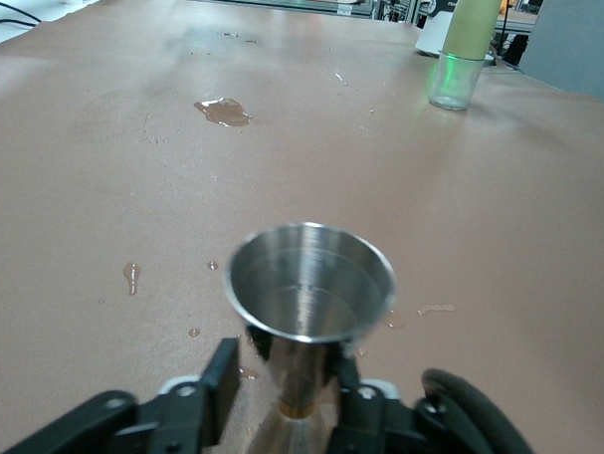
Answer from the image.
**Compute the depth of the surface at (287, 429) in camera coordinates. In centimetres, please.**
17.3 centimetres

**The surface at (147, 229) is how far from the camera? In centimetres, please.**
31.0 centimetres

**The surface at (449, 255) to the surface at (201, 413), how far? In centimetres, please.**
26.3 centimetres

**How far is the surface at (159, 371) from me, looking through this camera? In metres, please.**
0.210 metres

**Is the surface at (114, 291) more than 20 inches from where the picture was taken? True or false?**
False

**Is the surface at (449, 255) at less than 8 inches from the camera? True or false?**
False

